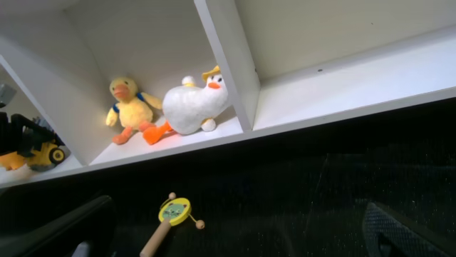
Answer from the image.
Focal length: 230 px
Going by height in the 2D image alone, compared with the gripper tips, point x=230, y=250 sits lower.
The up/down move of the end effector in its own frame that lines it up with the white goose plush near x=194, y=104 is 55 mm down.
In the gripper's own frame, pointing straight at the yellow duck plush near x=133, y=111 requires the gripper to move down.
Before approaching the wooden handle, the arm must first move 96 mm to the left and 203 mm down.
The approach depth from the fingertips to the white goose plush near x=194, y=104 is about 246 mm.
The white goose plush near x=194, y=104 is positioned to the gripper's left.
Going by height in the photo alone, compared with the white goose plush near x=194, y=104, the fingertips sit lower.
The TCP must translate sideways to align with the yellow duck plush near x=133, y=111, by 191 mm to the left.
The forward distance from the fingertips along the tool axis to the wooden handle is 133 mm.
